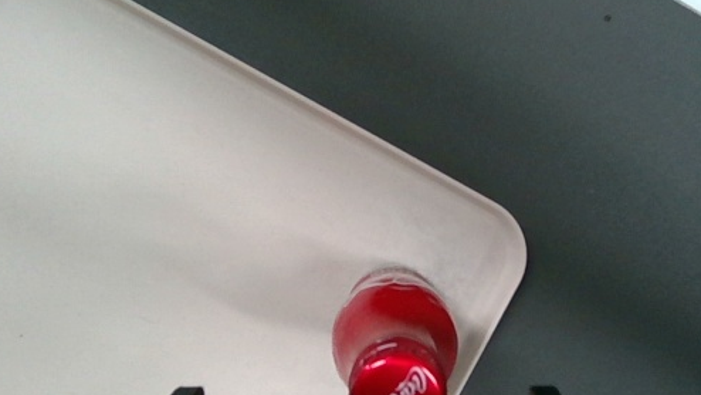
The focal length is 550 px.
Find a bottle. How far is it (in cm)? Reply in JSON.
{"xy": [390, 344], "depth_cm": 17.9}
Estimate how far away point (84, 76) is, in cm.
32.5
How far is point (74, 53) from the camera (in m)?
0.325
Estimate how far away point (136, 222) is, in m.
0.324
